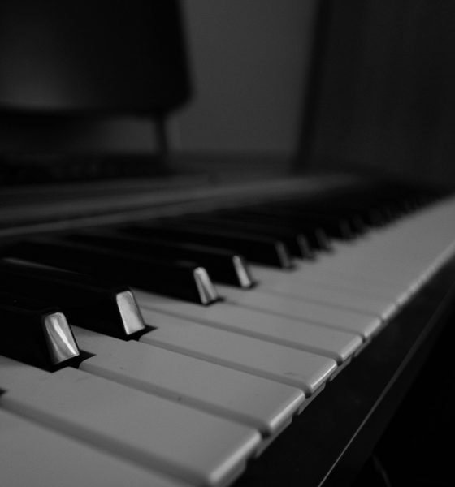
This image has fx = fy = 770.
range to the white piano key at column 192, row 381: 181 mm
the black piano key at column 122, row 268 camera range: 253 mm
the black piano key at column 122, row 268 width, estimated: 10 mm
